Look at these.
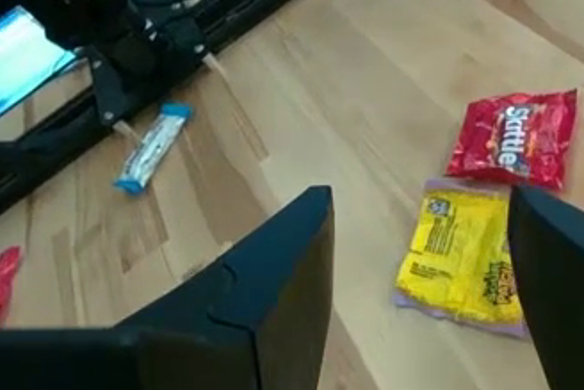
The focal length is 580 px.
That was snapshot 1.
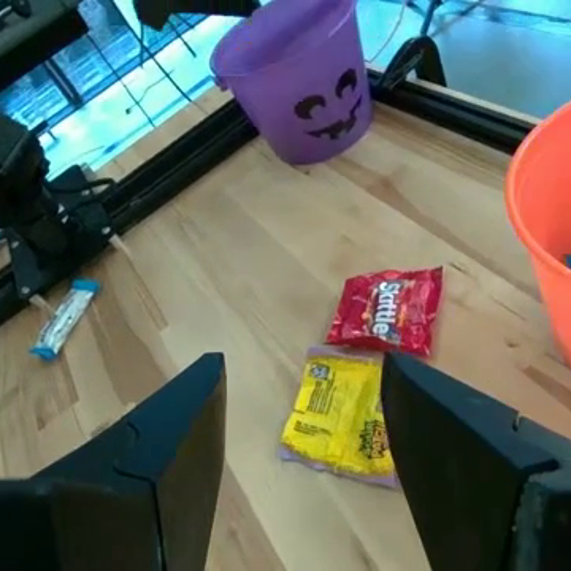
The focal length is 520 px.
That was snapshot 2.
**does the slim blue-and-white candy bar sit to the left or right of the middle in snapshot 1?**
left

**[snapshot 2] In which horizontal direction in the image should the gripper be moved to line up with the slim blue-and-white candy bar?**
left

